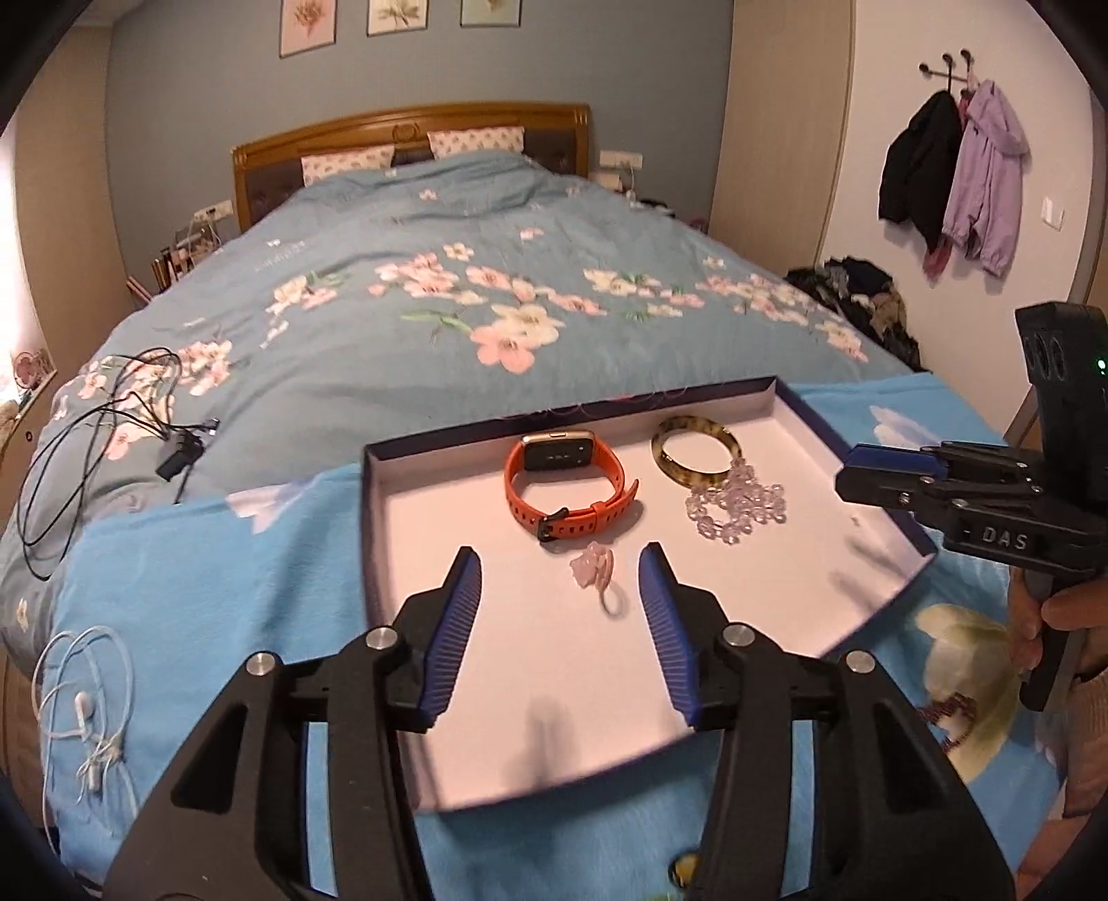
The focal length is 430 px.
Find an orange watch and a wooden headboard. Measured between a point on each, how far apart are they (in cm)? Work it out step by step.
Orange watch: at (548, 452), depth ≈ 24.3 cm
Wooden headboard: at (555, 129), depth ≈ 165.5 cm
Offset in the image plane ≈ 153.8 cm
Depth offset = 165.5 - 24.3 = 141.2 cm
Straight-line distance = sqrt(offset in the image plane^2 + depth offset^2) = sqrt(153.8^2 + 141.2^2) = 208.8 cm
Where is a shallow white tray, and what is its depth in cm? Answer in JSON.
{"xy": [559, 692], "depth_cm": 15.9}
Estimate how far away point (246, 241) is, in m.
1.01
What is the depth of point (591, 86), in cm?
159.8
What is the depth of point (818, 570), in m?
0.20
